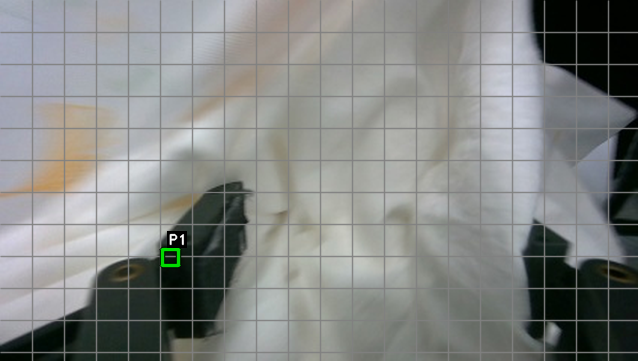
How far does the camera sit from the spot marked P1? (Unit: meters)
0.073 meters.
